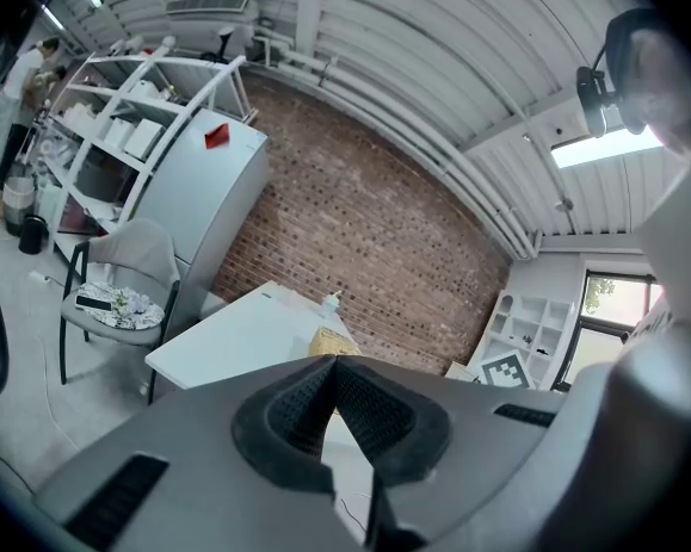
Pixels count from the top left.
* **est. distance pixel (197, 287) to pixel (369, 224) (meters):** 1.52
* **pixel (394, 353) camera depth (meters):** 1.90
* **box position in the image:** (332, 341)
